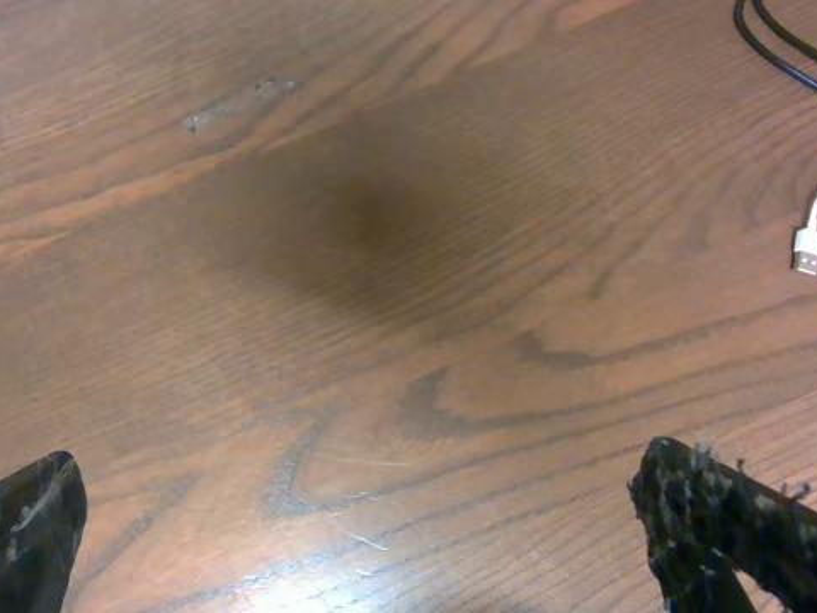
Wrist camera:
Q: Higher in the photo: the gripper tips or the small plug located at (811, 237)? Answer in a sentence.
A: In the photo, the small plug located at (811, 237) appears higher than the gripper tips.
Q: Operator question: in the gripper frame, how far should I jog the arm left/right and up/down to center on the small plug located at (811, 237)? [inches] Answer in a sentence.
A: Shift 10.9in right and 1.1in down.
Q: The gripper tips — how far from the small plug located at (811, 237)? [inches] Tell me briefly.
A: 14.6in away.
